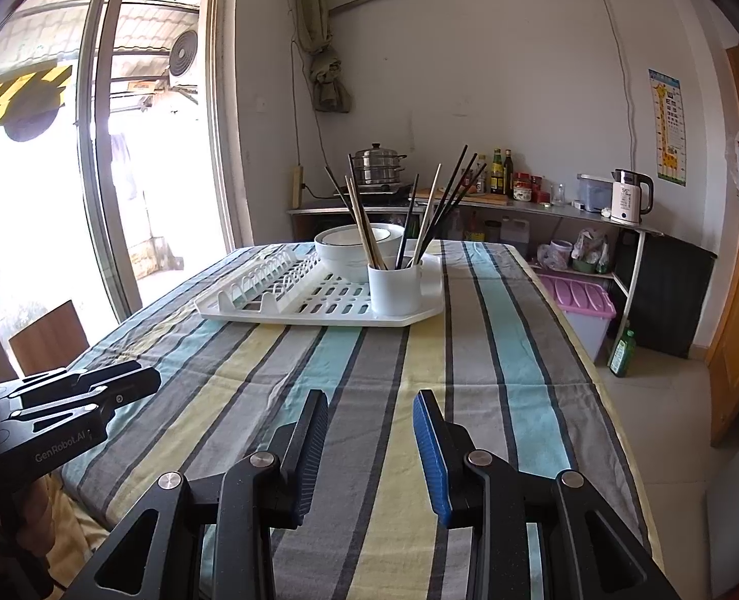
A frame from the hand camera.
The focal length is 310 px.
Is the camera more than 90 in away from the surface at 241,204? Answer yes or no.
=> No.
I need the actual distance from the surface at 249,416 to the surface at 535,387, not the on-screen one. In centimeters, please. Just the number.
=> 27.5
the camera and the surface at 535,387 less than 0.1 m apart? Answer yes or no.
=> No.
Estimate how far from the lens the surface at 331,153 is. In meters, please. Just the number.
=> 1.848
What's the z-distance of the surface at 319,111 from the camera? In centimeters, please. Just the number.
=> 170.9
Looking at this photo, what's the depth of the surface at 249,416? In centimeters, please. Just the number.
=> 25.9
